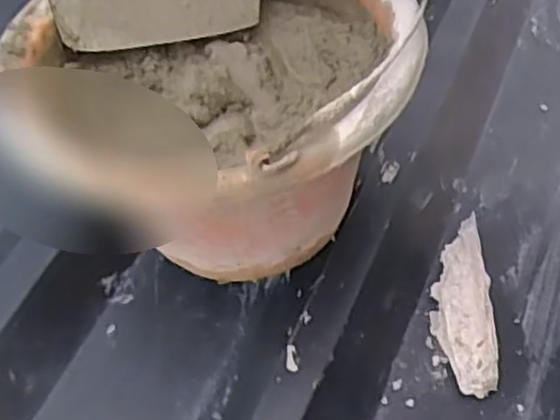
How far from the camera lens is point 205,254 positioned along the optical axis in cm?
45.7

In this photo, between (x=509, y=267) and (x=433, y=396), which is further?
(x=509, y=267)

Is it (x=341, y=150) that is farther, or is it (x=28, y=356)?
(x=28, y=356)

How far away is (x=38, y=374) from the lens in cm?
49.2

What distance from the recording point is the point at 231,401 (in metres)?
0.467

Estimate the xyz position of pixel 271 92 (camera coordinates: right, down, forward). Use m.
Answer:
(-0.005, -0.078, 0.458)

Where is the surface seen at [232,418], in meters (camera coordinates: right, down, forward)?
(-0.030, 0.137, 0.454)

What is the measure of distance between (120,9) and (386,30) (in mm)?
177

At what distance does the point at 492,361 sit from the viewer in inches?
17.75

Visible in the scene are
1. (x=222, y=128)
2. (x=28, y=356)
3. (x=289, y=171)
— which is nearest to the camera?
(x=289, y=171)

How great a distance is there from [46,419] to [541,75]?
0.504 meters

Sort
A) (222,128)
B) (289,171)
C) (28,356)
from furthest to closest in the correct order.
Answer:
(28,356)
(222,128)
(289,171)

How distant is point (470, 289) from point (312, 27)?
0.215 meters

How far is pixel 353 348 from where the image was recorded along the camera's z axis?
1.556 feet

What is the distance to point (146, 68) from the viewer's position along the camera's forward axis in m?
0.474

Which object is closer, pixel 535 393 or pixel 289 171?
pixel 289 171

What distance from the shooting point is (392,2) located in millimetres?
428

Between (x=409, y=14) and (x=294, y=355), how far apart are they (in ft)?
0.771

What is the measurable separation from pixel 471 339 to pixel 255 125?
209mm

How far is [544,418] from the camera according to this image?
0.455m

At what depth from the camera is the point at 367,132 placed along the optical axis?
0.365m

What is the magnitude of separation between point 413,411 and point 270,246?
0.510 ft

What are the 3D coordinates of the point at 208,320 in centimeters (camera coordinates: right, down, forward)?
(-5.2, 8.2, 51.7)
